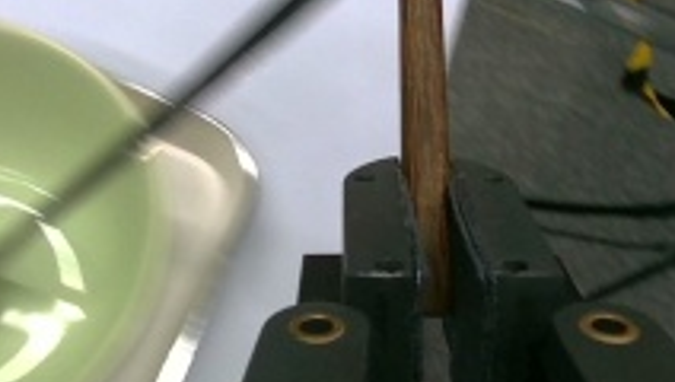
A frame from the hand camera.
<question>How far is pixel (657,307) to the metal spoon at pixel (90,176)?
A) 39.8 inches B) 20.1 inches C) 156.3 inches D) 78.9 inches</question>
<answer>A</answer>
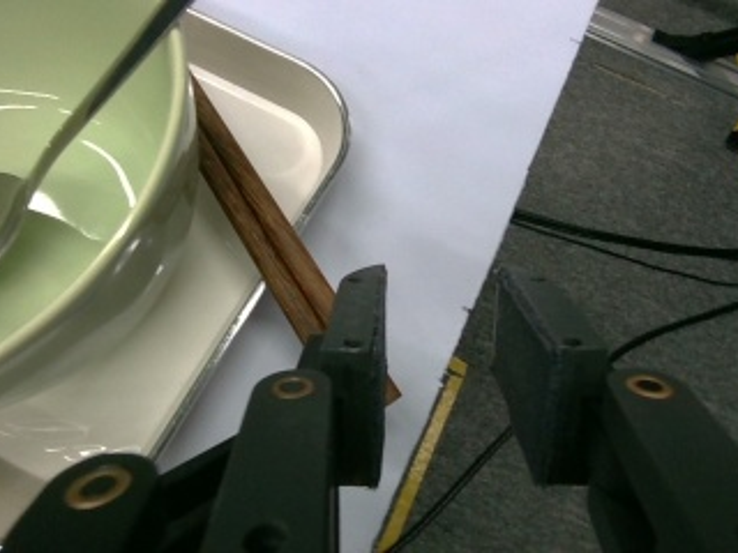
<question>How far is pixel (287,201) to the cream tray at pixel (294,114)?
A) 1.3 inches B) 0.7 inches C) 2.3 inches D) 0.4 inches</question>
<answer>A</answer>
